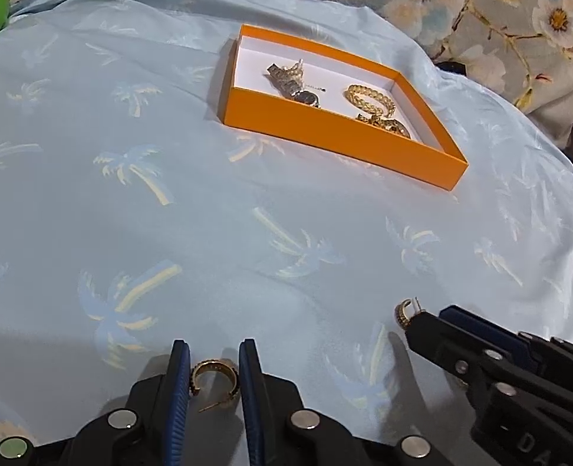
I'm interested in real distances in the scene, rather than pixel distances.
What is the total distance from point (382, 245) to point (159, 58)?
26.7 centimetres

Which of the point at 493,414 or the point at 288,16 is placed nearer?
the point at 493,414

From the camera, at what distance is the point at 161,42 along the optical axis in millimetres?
342

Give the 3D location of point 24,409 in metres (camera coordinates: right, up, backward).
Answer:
(-0.084, -0.059, -0.086)

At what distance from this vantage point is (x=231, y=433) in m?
0.109

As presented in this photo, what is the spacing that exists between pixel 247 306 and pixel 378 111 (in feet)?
0.928

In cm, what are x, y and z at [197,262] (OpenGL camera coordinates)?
(-3.9, -1.3, -15.7)

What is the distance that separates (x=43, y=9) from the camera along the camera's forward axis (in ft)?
1.203

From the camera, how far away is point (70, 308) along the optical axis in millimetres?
119

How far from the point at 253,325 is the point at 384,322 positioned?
0.219ft

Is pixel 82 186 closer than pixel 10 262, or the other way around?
pixel 10 262

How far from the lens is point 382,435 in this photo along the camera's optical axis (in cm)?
12.6

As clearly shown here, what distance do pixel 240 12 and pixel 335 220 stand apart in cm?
33.7

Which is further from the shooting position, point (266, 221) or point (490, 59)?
point (490, 59)

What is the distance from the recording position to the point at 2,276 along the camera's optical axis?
0.115 metres

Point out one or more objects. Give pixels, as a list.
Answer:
- gold hoop earring (214, 384)

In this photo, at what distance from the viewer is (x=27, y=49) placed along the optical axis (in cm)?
25.5

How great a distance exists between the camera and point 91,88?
23.7 cm
